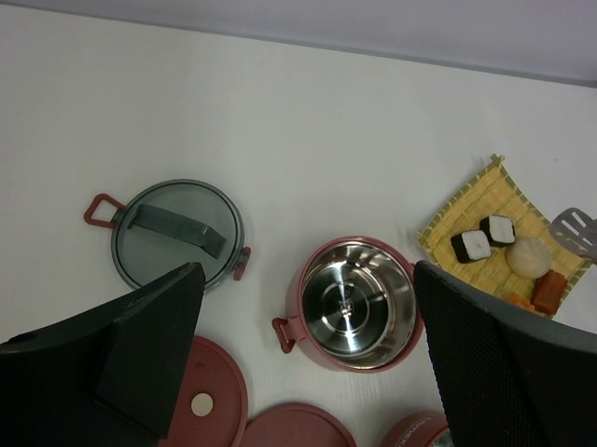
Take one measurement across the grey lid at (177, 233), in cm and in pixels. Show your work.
Physical size ≈ 14.0 cm
Edges: (114, 231), (243, 237)
Size in pixels = √((243 - 114)² + (237 - 231)²) = 129 px
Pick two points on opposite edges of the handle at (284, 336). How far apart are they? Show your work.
Physical size ≈ 3.7 cm
Edges: (278, 318), (290, 351)
Size in pixels = √((290 - 278)² + (351 - 318)²) = 35 px
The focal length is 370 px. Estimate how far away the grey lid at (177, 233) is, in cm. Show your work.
Distance from the camera = focal length × physical size / size in pixels = 370 × 14.0 / 129 = 40.2 cm
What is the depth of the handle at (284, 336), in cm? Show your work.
Distance from the camera = focal length × physical size / size in pixels = 370 × 3.7 / 35 = 39.1 cm
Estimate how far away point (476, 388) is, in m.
0.09
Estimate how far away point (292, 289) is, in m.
0.40
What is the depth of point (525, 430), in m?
0.07
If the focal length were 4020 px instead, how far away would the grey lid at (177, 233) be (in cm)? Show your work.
Distance from the camera = focal length × physical size / size in pixels = 4020 × 14.0 / 129 = 436.3 cm
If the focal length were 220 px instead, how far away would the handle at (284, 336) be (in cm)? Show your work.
Distance from the camera = focal length × physical size / size in pixels = 220 × 3.7 / 35 = 23.3 cm
